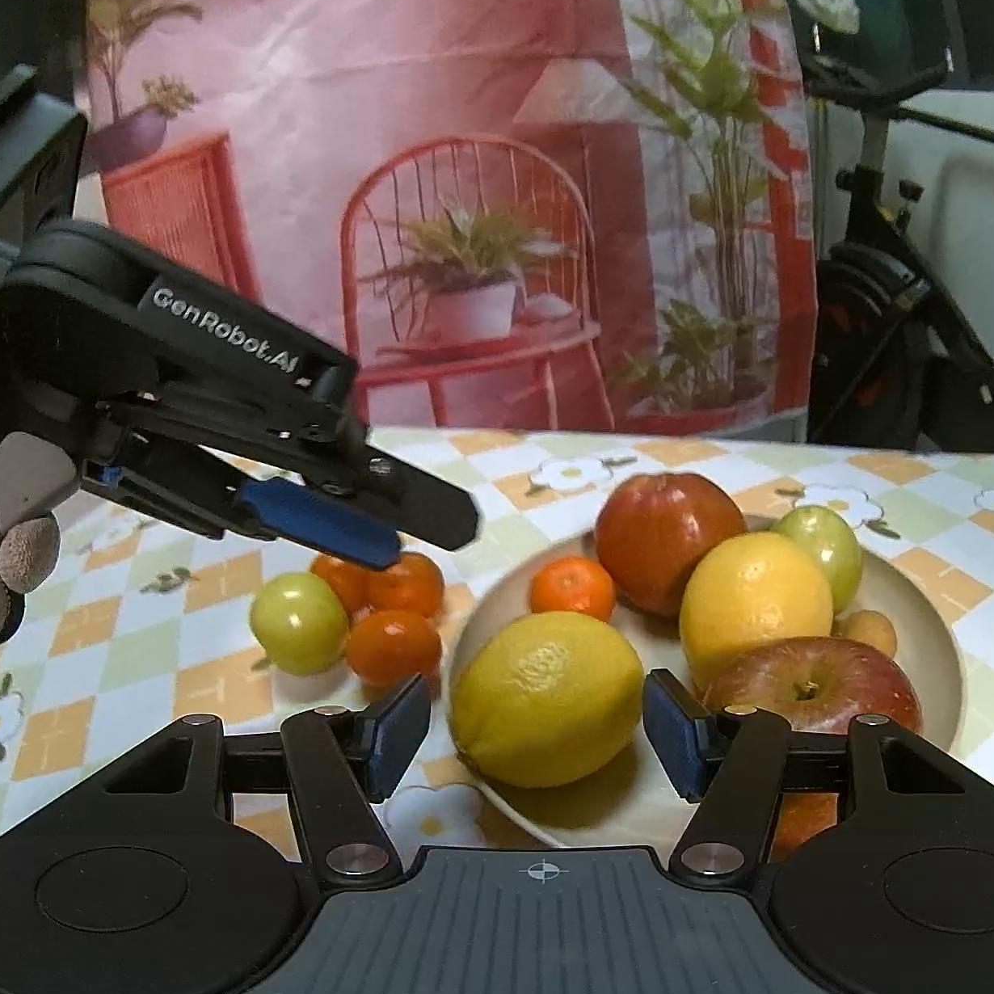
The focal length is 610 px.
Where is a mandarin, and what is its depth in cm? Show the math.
Pixel: (573, 588)
Edges: (531, 580), (615, 592)
Size in pixels = sqrt((615 - 531)^2 + (592 - 580)^2) = 85 px
Physical size ≈ 3.6 cm
Distance = focal length * physical size / size in pixels = 610 * 3.6 / 85 = 25.8 cm
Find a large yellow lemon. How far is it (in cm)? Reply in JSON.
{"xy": [549, 697], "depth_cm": 17.1}
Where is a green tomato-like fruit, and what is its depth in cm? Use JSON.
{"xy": [300, 623], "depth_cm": 24.6}
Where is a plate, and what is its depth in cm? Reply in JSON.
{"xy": [932, 623], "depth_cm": 20.1}
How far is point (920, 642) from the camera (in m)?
0.20
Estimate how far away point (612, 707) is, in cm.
17.4
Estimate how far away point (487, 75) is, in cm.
72.4
